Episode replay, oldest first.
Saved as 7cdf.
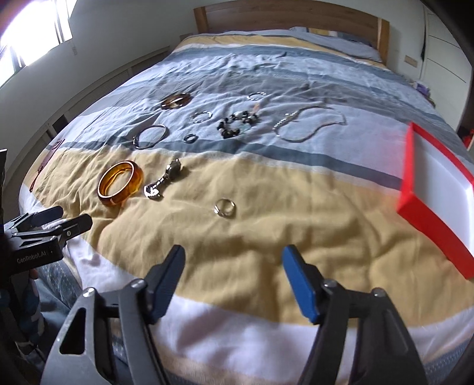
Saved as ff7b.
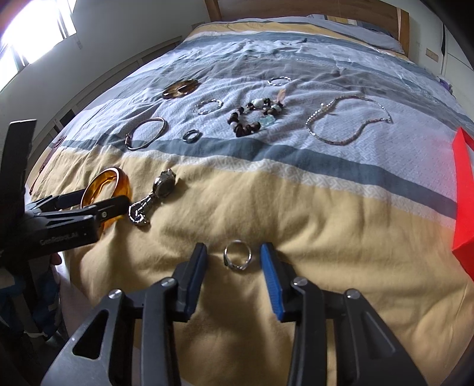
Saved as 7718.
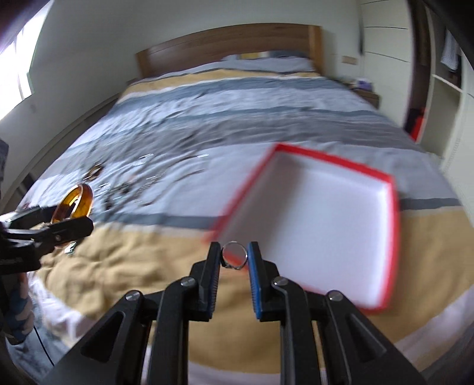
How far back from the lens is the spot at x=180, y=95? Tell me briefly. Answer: Somewhere near 0.885 m.
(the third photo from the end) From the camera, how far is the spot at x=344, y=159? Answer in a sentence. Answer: The spot at x=344, y=159 sits about 0.204 m away.
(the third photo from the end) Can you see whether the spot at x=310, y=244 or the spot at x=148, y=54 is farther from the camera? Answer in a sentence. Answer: The more distant is the spot at x=148, y=54.
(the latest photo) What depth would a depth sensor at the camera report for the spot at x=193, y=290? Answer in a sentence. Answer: The camera is 0.075 m from the spot at x=193, y=290.
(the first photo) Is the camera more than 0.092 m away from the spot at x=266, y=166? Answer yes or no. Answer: Yes
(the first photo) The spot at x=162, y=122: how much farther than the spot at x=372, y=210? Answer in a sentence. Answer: The spot at x=162, y=122 sits 0.156 m further back.
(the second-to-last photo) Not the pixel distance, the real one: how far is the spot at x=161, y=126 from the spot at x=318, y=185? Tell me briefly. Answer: 0.216 m or so.
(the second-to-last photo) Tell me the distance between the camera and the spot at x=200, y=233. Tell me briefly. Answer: About 0.123 m.
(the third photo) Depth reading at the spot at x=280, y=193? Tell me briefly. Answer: 0.268 m.
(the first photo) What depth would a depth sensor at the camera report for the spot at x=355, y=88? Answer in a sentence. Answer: It's roughly 0.363 m from the lens.
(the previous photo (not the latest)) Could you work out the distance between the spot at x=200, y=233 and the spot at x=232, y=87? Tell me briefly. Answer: About 0.235 m, straight-line.
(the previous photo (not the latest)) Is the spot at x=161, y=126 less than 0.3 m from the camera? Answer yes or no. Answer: Yes
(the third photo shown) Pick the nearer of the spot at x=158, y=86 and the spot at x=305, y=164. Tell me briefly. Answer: The spot at x=305, y=164.
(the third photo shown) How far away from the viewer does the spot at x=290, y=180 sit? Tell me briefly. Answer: Maybe 0.280 m.
